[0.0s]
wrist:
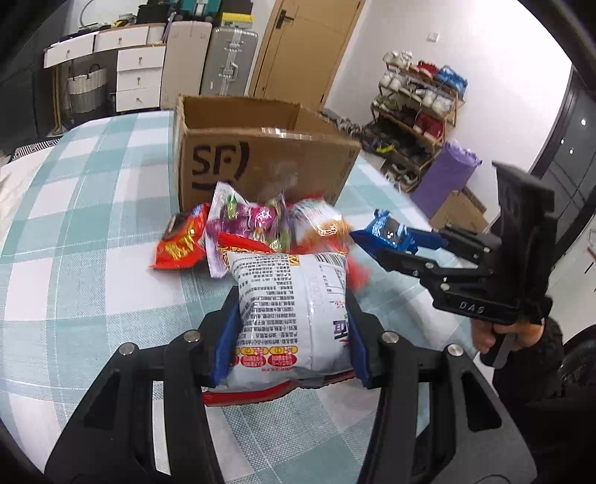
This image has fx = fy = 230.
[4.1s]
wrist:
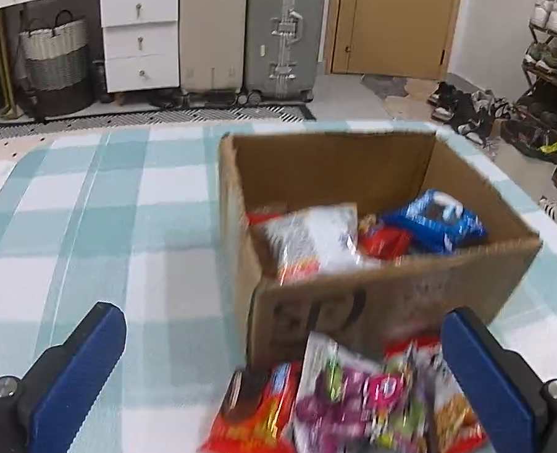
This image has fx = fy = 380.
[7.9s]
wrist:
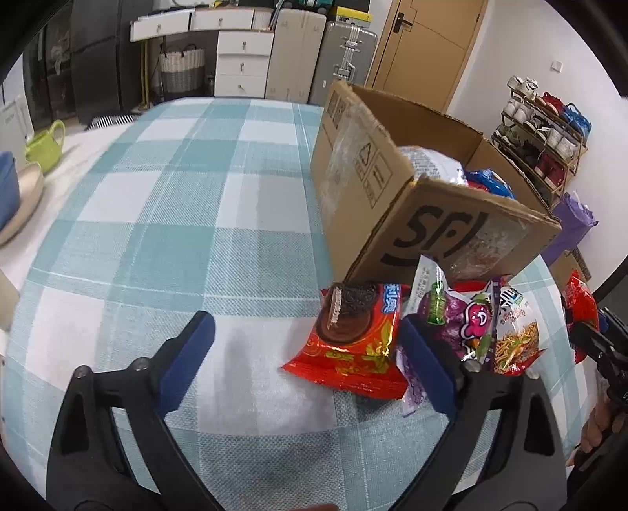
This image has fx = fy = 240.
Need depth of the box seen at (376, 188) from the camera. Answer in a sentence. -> The image puts the box seen at (376, 188) at a depth of 5.4 in.
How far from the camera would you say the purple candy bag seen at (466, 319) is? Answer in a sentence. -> Seen from the camera, the purple candy bag seen at (466, 319) lies at a depth of 5.3 in.
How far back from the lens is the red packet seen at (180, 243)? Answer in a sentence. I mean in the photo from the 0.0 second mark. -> The depth of the red packet seen at (180, 243) is 8.3 in.
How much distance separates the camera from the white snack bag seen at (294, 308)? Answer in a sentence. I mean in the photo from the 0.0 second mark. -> The white snack bag seen at (294, 308) sits 3.7 in from the camera.
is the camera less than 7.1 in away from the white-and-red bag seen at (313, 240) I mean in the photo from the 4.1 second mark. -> no
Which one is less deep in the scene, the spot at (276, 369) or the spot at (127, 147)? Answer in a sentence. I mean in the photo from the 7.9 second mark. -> Of the two, the spot at (276, 369) and the spot at (127, 147), the one nearest the camera is the spot at (276, 369).
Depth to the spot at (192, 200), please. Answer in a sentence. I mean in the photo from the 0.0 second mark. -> In camera coordinates, the spot at (192, 200) has a depth of 9.8 in.
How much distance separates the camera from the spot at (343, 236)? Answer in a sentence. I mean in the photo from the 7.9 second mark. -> The spot at (343, 236) sits 7.3 in from the camera.
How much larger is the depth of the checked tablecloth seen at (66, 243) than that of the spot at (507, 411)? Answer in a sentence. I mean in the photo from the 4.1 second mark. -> The additional distance from the camera to the checked tablecloth seen at (66, 243), beyond the spot at (507, 411), is 13.1 in.
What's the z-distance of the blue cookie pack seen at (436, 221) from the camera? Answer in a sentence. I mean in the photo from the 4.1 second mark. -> The camera is separated from the blue cookie pack seen at (436, 221) by 11.8 in.
